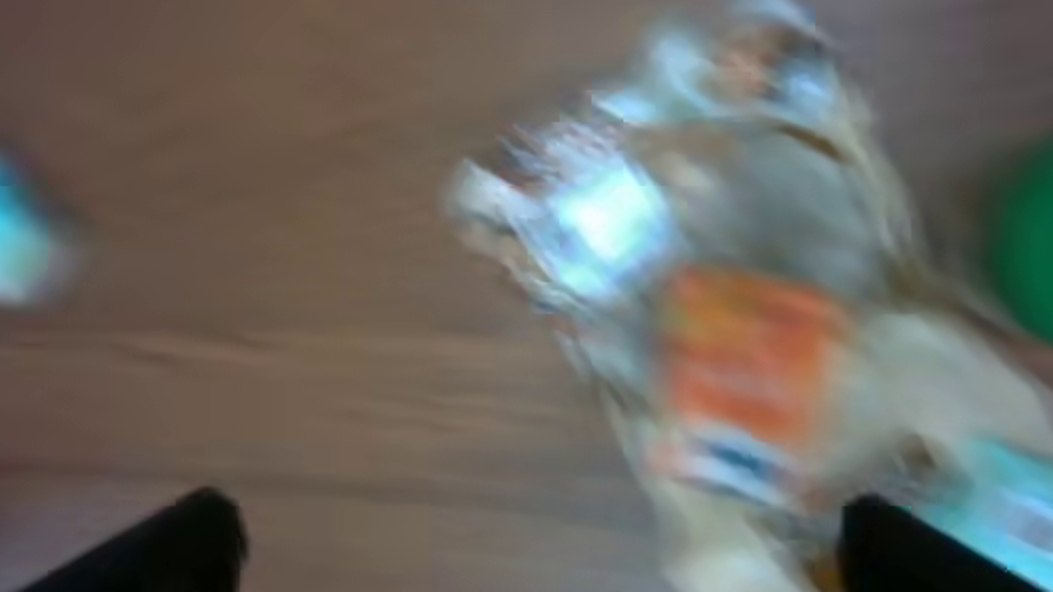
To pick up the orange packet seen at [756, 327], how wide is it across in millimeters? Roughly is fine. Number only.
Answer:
49
